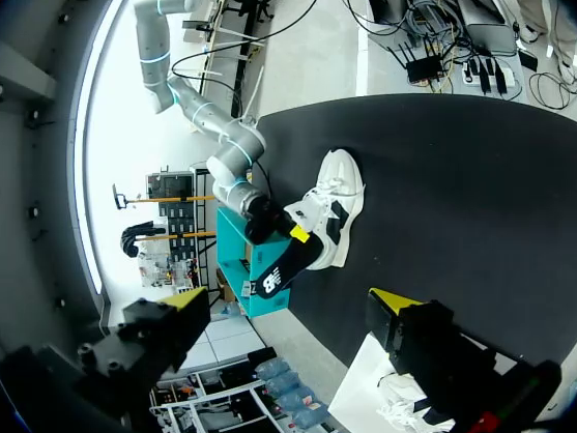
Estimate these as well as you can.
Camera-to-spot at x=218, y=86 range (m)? 2.86 meters.
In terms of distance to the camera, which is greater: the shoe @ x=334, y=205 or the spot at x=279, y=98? The spot at x=279, y=98.
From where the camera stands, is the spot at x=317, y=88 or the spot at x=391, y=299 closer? The spot at x=391, y=299.
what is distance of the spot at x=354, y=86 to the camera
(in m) 1.30 meters.
